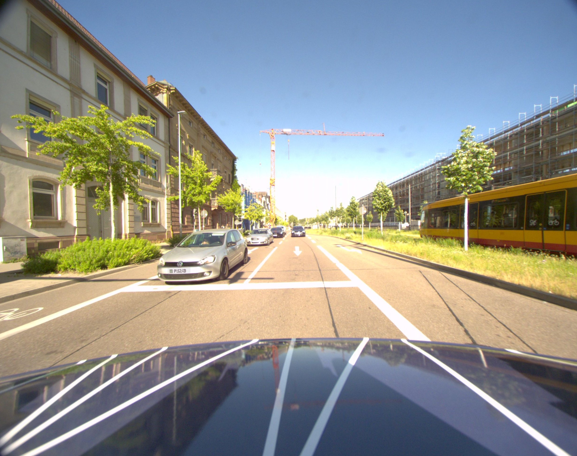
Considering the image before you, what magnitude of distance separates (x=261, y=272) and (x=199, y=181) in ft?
41.3

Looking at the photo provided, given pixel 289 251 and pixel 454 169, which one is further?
pixel 289 251

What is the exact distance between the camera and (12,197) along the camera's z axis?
9.57 m

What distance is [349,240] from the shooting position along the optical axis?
1868 cm

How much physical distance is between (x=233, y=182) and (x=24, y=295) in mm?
37296

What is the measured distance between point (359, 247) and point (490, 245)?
6746 mm

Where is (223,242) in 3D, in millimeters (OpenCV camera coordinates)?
(-2280, 512, 7595)

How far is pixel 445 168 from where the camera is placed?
394 inches

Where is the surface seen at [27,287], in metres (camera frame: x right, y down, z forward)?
(-7.19, 1.64, 6.08)

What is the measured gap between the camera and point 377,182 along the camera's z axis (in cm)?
1953

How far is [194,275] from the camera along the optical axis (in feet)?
17.6

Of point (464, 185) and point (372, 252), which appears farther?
point (372, 252)

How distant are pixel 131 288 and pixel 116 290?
14.0 inches

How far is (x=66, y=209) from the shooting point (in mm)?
11706

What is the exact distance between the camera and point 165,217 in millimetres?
20195

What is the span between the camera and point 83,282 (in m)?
6.70

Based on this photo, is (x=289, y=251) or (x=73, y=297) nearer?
(x=73, y=297)

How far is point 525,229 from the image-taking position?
9.25m

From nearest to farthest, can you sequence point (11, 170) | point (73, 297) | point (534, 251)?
point (73, 297) → point (534, 251) → point (11, 170)

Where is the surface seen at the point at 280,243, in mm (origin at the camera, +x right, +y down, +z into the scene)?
(-685, 1445, 19707)

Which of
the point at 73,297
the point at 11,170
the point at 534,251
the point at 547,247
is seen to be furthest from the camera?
the point at 11,170

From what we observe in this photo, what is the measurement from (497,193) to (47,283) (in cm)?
1869

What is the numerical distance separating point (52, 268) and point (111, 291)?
3.64 metres
